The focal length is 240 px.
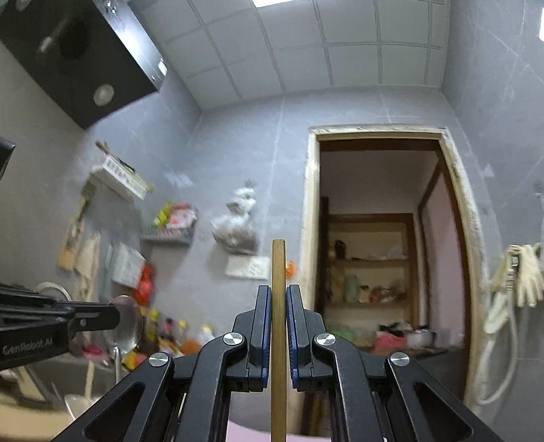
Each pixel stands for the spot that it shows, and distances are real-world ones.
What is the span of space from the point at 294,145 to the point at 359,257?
4.652 feet

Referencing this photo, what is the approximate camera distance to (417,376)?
0.176 ft

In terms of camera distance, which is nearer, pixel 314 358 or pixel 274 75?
pixel 314 358

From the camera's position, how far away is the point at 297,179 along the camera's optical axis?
3.486ft

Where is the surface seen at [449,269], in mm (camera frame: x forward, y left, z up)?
(1241, -1157, -310)

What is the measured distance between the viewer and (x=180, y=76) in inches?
50.13

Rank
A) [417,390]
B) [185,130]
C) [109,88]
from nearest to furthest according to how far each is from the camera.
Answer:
1. [417,390]
2. [109,88]
3. [185,130]

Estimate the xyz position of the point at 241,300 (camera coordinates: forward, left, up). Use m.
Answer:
(0.889, 0.118, -0.304)

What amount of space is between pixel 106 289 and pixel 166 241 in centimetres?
36.5

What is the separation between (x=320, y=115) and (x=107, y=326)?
1321 millimetres

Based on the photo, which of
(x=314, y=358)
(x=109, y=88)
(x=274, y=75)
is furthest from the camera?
(x=274, y=75)

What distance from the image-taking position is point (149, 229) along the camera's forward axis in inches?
41.23

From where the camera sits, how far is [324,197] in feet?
6.640

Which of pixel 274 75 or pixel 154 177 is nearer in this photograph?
pixel 154 177

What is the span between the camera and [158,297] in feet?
3.278

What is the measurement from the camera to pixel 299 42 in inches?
40.34

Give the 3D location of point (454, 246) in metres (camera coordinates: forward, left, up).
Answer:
(1.179, -1.131, -0.145)

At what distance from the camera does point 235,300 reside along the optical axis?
2.941 feet

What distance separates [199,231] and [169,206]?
0.681ft

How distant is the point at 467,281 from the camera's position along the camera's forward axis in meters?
0.726

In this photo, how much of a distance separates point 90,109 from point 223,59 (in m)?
0.857

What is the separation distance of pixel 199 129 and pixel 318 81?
2.685ft

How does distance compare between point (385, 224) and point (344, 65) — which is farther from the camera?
point (385, 224)
